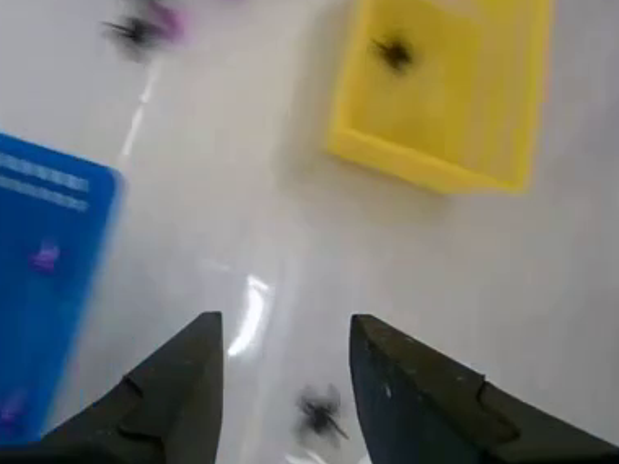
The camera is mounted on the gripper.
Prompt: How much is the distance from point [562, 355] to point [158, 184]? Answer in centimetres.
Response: roughly 27.6 centimetres

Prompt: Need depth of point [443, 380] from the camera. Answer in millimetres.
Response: roughly 78 millimetres

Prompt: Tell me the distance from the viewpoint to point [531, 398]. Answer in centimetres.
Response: roughly 34.4 centimetres

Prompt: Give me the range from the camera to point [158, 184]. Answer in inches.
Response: roughly 11.4 inches

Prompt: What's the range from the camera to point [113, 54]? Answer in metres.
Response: roughly 0.296 metres

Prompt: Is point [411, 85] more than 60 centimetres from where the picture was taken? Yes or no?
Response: no

